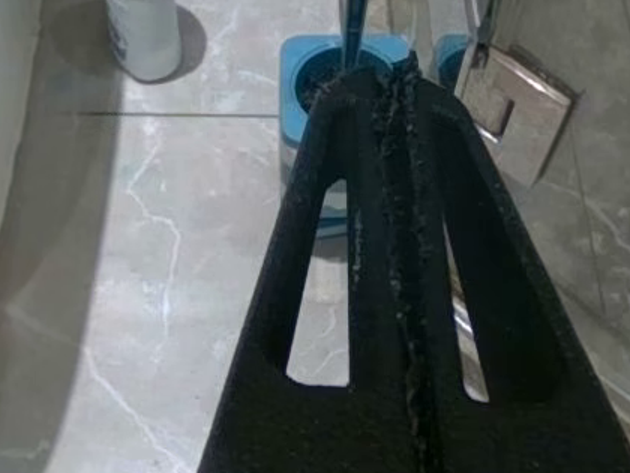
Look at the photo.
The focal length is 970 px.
<question>Find the depth of the point at column 272, row 153.
A) 41.1 centimeters
B) 90.3 centimeters
C) 198.1 centimeters</question>
<answer>B</answer>
<question>what depth is the point at column 156, row 68 at
A) 91.5 centimeters
B) 242.1 centimeters
C) 148.9 centimeters</question>
<answer>A</answer>
<question>Estimate depth: the point at column 23, row 284.
A) 83.5 centimeters
B) 17.3 centimeters
C) 7.8 centimeters
D) 38.0 centimeters</question>
<answer>A</answer>
<question>I want to know how far the point at column 236, row 177 is from the camera.
A) 163.2 centimeters
B) 48.8 centimeters
C) 89.2 centimeters</question>
<answer>C</answer>
<question>How far would I have to move to get from the point at column 23, row 284 to the point at column 156, row 68 in a straight line?
A) 23.9 centimeters
B) 42.5 centimeters</question>
<answer>A</answer>
